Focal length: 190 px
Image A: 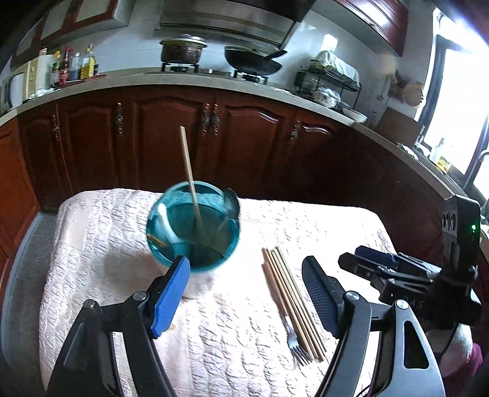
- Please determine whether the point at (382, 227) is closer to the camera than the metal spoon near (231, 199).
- no
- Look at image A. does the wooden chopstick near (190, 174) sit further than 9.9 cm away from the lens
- yes
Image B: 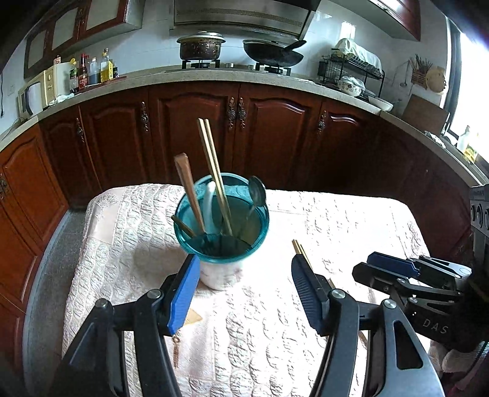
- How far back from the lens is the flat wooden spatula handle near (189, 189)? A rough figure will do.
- 17 cm
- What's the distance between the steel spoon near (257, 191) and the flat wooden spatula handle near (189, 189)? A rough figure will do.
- 10 cm
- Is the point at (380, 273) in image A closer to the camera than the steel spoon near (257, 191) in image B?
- yes
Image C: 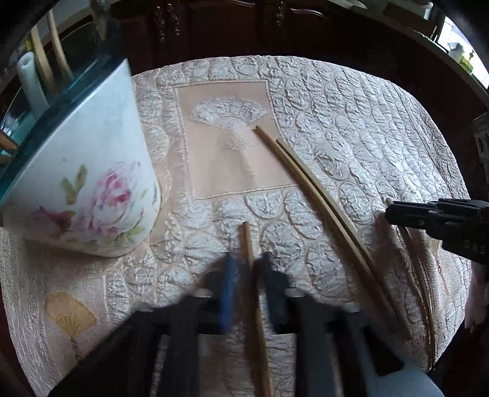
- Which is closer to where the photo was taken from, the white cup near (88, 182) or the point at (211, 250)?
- the white cup near (88, 182)
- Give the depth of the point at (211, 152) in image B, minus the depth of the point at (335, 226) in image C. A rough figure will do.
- 8 cm
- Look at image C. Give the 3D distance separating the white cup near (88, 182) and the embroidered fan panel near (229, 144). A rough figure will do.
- 13 cm
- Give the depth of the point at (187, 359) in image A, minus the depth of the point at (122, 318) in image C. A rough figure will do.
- 9 cm
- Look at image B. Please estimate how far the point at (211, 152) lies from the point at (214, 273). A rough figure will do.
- 15 cm
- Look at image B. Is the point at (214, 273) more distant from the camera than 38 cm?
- no
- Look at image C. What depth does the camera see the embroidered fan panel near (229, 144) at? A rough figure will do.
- 17 cm
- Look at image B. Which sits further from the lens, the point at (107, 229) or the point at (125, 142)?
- the point at (125, 142)
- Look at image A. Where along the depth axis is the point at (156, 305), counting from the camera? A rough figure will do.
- 7 cm
